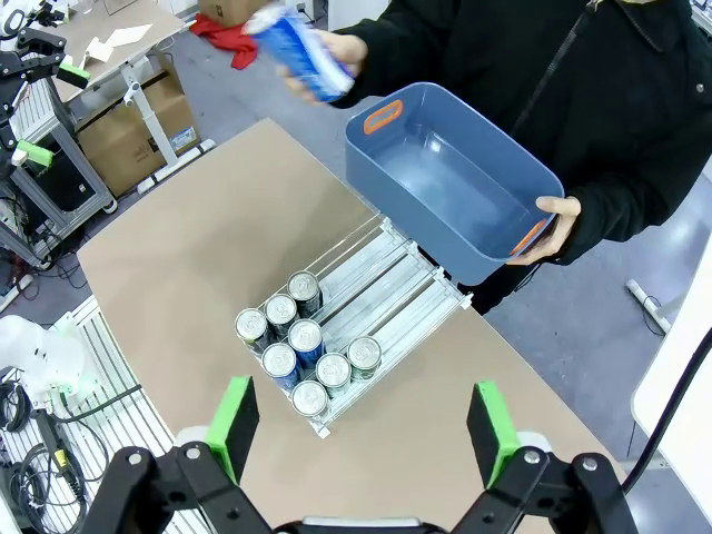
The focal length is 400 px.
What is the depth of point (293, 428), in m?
0.666
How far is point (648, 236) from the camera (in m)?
1.903
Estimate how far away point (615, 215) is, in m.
0.503
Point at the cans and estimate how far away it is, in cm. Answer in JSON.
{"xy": [302, 354], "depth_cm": 58.8}
